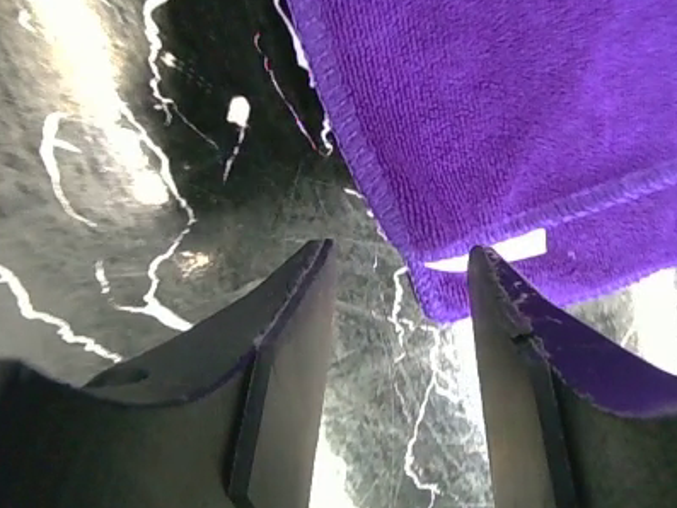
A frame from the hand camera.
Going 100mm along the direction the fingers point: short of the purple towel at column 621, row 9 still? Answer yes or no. No.
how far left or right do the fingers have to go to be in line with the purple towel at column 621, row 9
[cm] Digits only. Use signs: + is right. +5.0
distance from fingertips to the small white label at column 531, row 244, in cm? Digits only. 4.1
